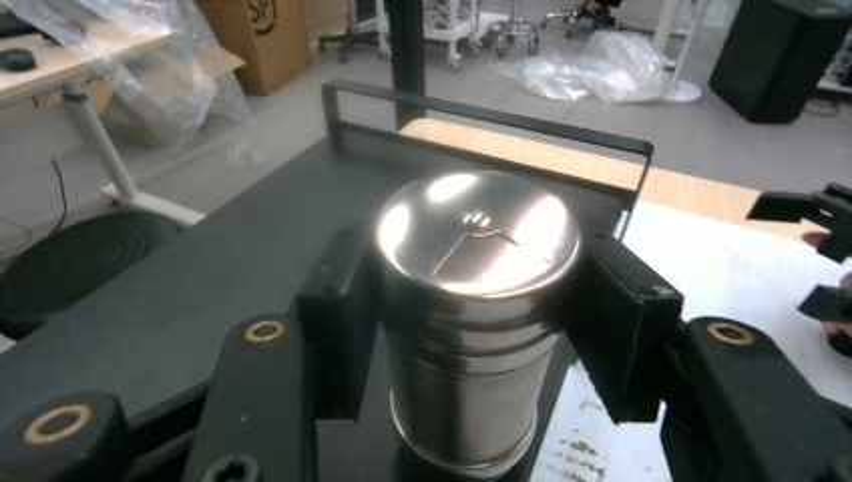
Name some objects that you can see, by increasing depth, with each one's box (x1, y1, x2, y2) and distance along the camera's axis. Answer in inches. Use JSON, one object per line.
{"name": "black metal tray", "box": [0, 80, 651, 480], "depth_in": 7.0}
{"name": "black round stool", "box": [0, 213, 181, 339], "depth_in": 29.3}
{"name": "clear plastic bag", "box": [0, 0, 249, 145], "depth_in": 44.1}
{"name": "black speaker", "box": [709, 0, 852, 123], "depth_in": 74.3}
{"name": "cardboard box", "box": [86, 48, 245, 147], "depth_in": 77.6}
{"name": "cardboard box", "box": [197, 0, 311, 94], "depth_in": 85.8}
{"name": "clear plastic bag", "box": [496, 30, 671, 102], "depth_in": 90.1}

